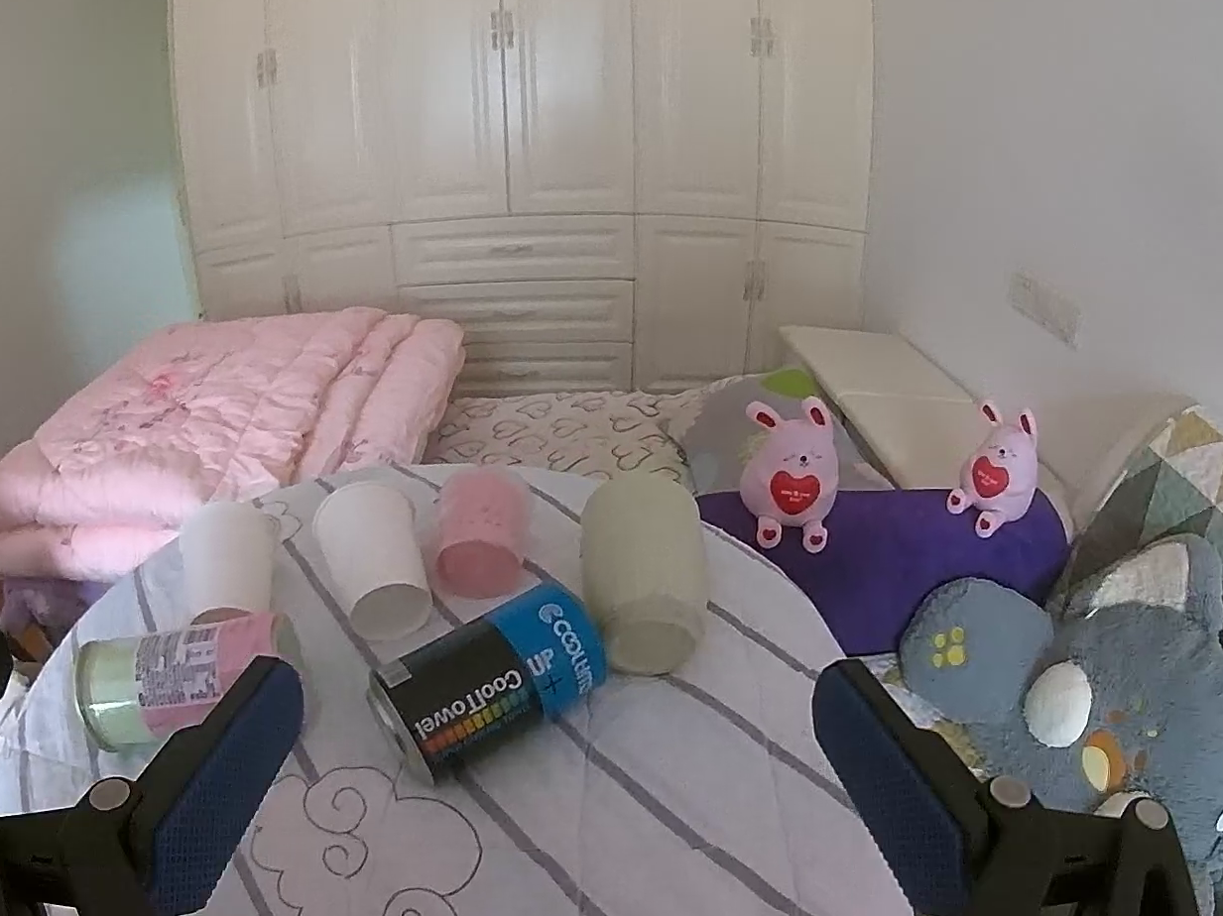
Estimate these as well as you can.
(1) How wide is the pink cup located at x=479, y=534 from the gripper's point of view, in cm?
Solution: 5.9 centimetres, roughly.
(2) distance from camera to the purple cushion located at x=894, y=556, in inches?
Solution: Approximately 25.9 inches.
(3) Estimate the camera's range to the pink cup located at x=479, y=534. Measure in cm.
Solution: Close to 37.4 centimetres.
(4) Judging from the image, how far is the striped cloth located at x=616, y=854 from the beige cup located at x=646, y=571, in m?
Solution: My estimate is 0.147 metres.
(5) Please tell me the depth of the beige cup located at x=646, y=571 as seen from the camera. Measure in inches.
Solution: It's about 12.7 inches away.
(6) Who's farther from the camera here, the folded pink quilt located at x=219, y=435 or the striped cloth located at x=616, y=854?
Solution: The folded pink quilt is further.
